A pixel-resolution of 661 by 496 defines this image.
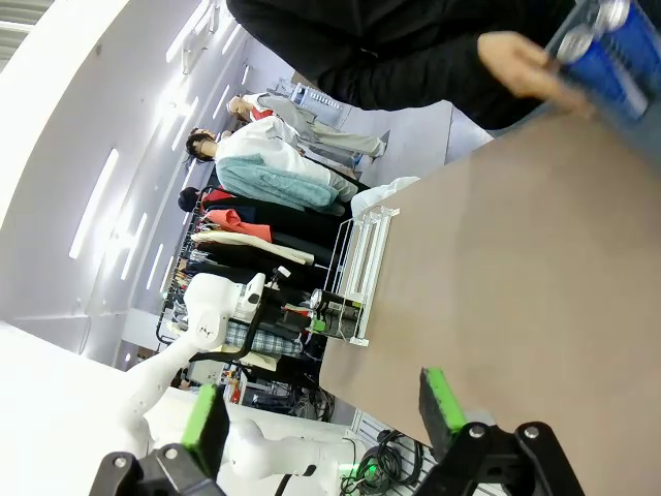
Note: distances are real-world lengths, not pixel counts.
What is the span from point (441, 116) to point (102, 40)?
9.502 feet

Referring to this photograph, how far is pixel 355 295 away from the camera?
1073 mm

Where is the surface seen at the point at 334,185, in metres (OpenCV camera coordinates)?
(0.018, -0.431, 2.279)

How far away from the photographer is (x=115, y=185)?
3.41 m

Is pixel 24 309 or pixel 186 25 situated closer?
pixel 24 309

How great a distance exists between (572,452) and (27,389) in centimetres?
165.5

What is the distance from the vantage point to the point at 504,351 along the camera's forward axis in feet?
1.67

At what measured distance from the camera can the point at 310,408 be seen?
10.656 feet

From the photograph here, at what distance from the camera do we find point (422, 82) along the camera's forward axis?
58.4 centimetres

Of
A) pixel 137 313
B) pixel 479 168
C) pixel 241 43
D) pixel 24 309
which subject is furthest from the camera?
pixel 241 43

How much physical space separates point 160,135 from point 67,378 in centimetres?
360.1

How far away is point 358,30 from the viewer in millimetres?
583

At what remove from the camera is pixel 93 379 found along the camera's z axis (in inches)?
50.79

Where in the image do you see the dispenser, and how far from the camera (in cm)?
[356,269], 111.0 cm

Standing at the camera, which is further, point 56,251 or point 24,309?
point 56,251

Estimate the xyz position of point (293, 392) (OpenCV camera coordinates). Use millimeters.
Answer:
(-356, 1301, 3394)

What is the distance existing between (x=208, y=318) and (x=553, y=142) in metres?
0.78

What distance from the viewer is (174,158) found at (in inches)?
183.27
